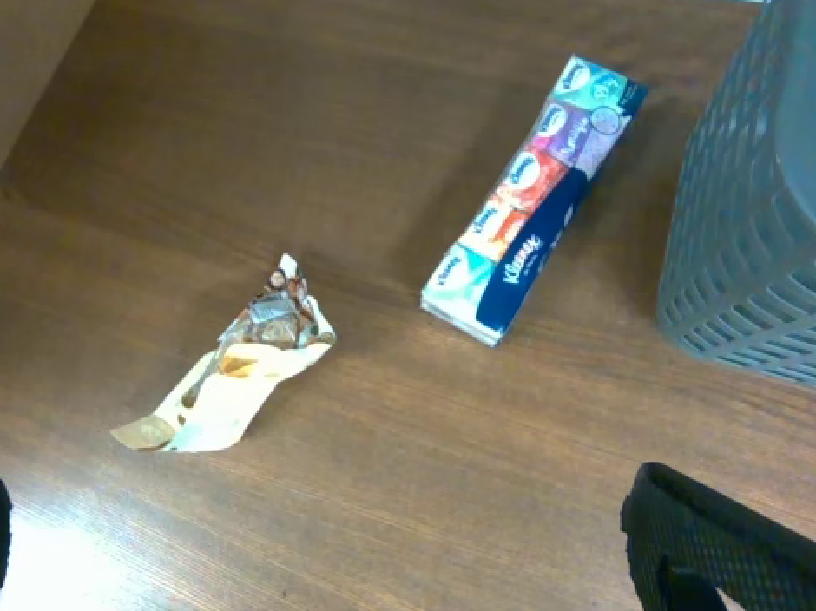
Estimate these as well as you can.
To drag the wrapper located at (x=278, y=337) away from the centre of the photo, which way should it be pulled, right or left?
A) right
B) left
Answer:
B
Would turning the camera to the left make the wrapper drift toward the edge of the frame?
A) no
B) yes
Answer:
A
